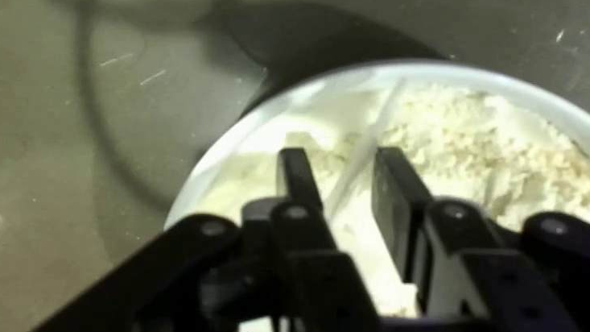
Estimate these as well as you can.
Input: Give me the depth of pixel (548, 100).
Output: About 17.0 centimeters.
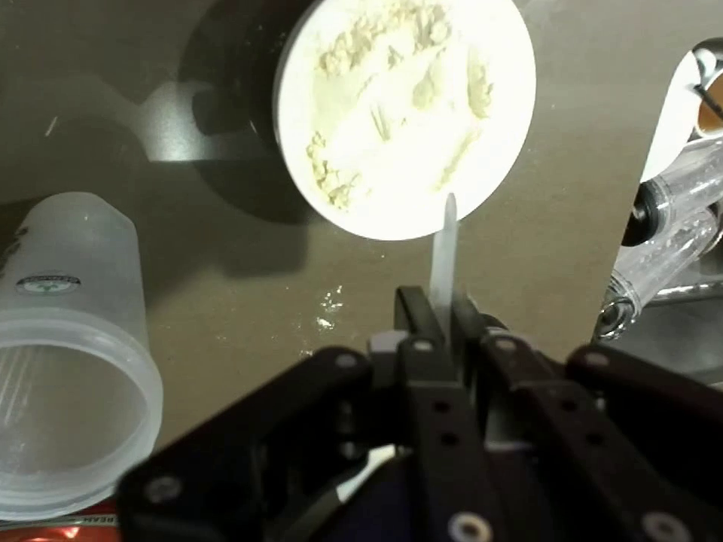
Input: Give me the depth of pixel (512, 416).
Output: About 10.9 centimeters.
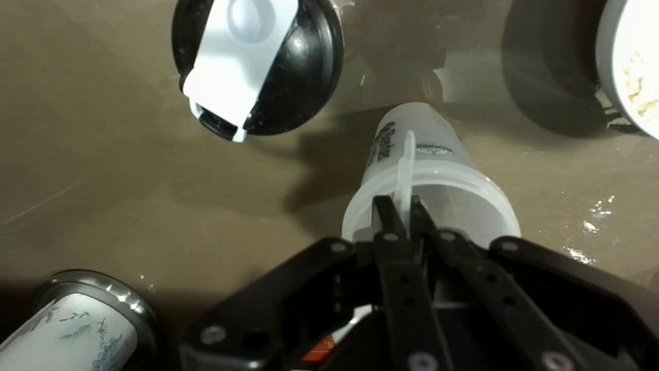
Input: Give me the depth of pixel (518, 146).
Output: About 34.7 centimeters.
